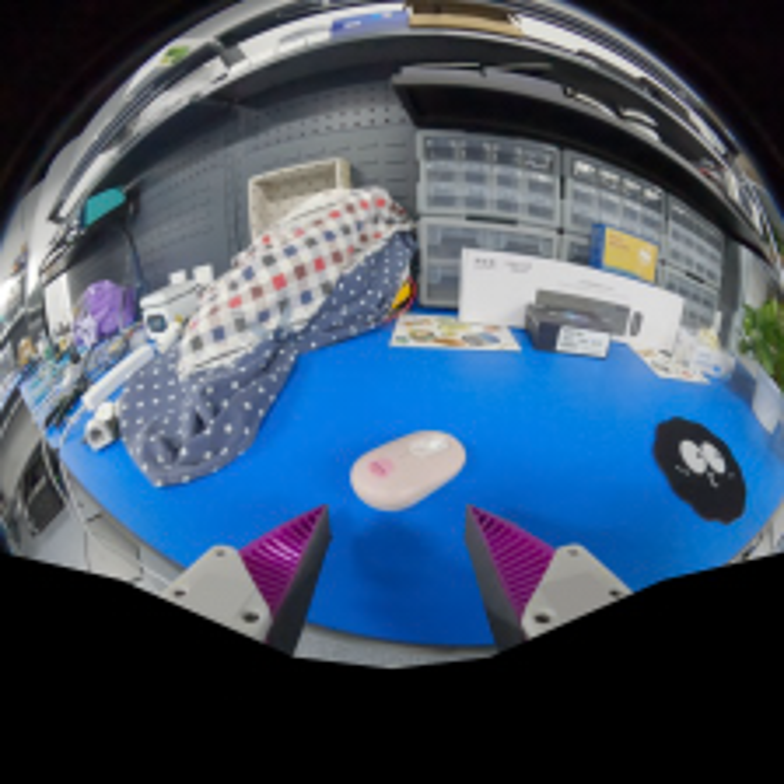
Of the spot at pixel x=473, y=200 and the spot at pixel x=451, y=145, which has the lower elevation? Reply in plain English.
It's the spot at pixel x=473, y=200.
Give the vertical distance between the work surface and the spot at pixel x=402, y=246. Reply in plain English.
Its height is 141 millimetres.
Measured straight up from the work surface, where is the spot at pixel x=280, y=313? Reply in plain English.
Its height is 74 millimetres.
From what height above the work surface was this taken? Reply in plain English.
The camera is at 203 millimetres.
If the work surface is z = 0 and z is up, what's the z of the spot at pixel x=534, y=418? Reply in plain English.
Its height is 0 millimetres.
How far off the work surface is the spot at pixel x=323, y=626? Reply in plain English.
Its height is 0 millimetres.
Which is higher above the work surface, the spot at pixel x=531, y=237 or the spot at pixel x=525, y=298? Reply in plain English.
It's the spot at pixel x=531, y=237.
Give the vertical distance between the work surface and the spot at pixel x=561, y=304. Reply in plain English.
Its height is 61 millimetres.
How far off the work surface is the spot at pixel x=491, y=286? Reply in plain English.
It's 79 millimetres up.
